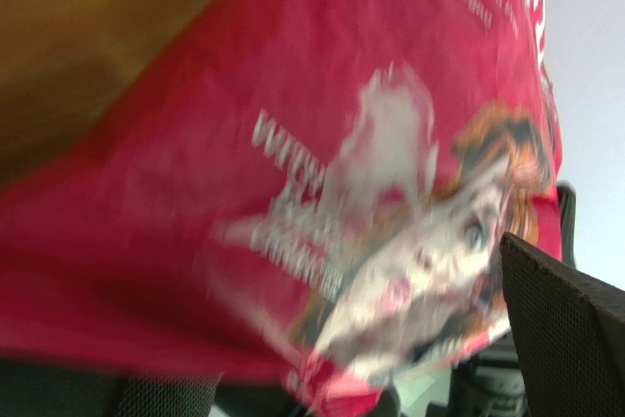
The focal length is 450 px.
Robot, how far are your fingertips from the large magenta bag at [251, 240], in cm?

5.8

